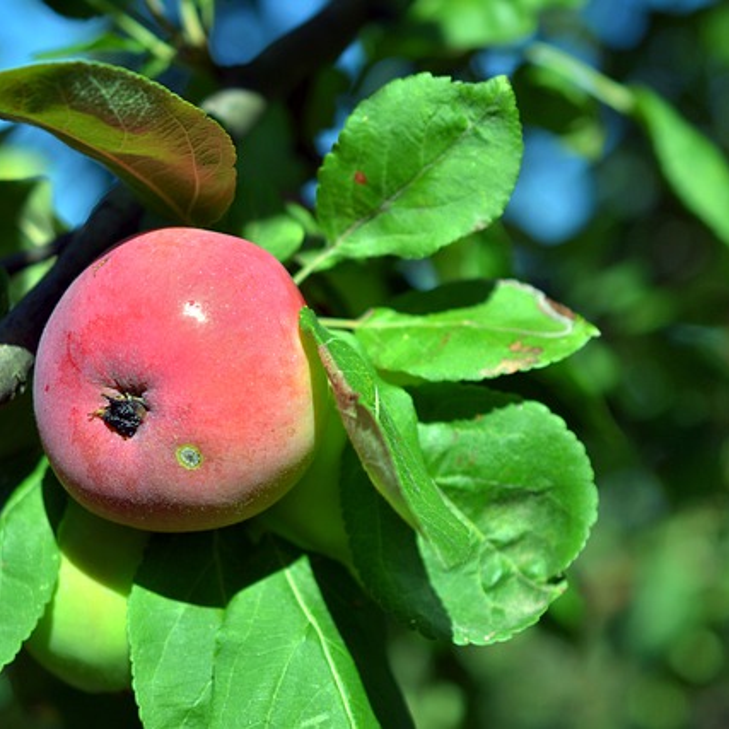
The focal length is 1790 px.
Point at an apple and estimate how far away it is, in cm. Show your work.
Position in the image: (178, 381)
Edge pixels: (154, 528), (205, 231)
Span in pixels = √((205 − 154)² + (528 − 231)²) = 301 px
Real span ≈ 6.7 cm
Depth = focal length × real span ÷ span in pixels = 1790 × 6.7 ÷ 301 = 39.8 cm
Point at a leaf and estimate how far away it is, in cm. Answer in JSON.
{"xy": [118, 130], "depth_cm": 40.1}
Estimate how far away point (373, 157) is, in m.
0.446
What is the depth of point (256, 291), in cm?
40.6
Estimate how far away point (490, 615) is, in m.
0.425
